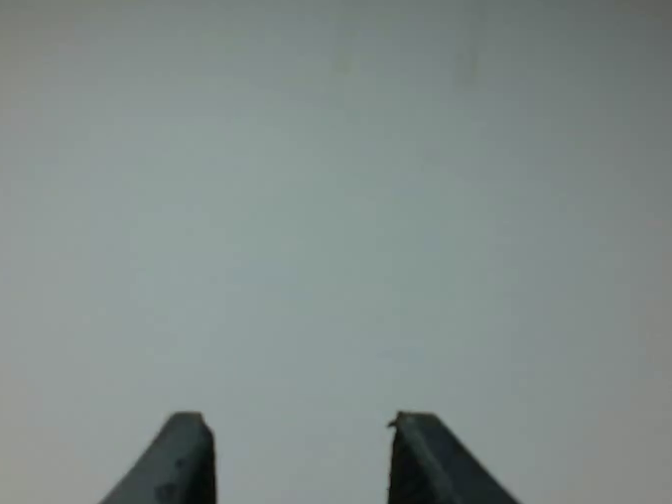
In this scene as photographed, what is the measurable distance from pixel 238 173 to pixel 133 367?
120 millimetres

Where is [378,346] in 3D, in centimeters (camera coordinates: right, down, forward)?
(2.1, 4.6, 43.5)

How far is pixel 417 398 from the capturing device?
0.42 m

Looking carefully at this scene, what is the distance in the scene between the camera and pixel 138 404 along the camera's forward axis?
1.380ft

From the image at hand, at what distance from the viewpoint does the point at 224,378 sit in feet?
1.40

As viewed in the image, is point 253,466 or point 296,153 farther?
point 296,153

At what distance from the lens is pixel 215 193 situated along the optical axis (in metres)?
0.47

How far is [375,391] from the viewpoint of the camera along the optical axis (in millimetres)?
425

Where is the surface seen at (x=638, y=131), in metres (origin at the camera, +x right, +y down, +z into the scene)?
(0.163, -0.065, 0.495)

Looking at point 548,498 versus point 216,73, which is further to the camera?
point 216,73

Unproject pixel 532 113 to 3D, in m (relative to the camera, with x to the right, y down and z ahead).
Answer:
(0.107, -0.076, 0.499)

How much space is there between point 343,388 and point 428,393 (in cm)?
4.0

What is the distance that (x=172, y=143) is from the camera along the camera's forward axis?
48.8 centimetres

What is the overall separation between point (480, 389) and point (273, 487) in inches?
4.22

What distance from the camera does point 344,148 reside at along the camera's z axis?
1.600ft

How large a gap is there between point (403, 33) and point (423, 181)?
0.332ft

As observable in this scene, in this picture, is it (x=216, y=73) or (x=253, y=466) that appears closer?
(x=253, y=466)

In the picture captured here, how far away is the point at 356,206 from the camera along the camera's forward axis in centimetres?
47.1

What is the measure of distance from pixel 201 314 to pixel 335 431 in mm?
88

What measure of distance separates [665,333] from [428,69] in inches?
7.53

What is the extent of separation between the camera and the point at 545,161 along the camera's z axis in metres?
0.48
